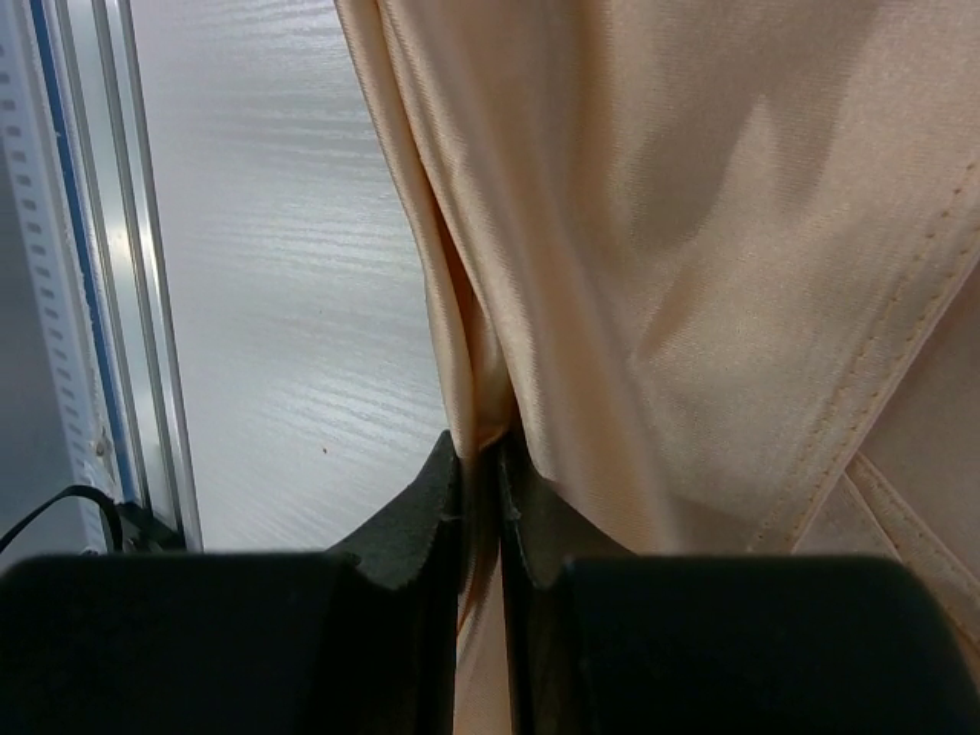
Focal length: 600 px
tcp to the cloth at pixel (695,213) along the approach axis, how far
[cm] Tell me briefly. Roughly 1.2 centimetres ahead of the tips.
Where does the cloth sit laterally compared with the fingertips (cm)? Tell me briefly. That's 4.1 centimetres to the right.
